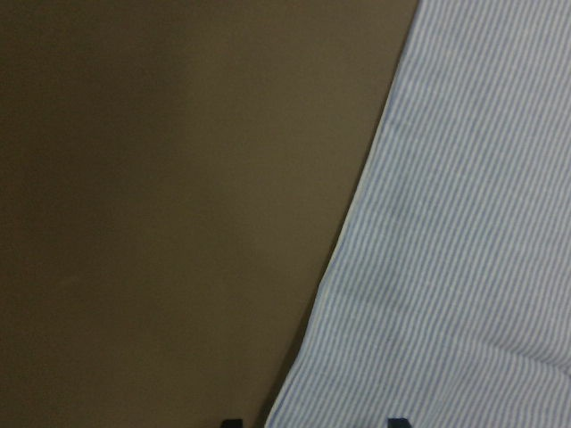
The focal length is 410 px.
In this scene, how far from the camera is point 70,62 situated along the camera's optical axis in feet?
0.506

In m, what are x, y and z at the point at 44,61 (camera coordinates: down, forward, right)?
(-0.058, 0.154, -0.090)

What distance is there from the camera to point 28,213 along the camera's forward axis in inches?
6.06

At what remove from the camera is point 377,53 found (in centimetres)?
15.9

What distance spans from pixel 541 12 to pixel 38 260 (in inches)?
8.45

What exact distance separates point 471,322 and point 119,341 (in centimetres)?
13.4

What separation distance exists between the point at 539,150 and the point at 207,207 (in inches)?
5.10

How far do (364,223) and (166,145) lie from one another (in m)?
0.080

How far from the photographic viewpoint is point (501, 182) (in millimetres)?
159

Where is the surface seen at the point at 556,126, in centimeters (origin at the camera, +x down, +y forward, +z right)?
(-3.5, 16.1, 10.5)

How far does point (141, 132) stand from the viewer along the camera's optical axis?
155 millimetres

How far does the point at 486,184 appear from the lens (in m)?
0.159

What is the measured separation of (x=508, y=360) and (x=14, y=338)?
0.188m

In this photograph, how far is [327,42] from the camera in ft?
0.518

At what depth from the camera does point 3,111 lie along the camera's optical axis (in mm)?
153

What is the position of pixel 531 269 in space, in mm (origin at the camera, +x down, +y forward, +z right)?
(21, 160, 94)

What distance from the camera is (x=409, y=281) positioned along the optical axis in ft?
0.517

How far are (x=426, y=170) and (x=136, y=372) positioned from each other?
133 millimetres
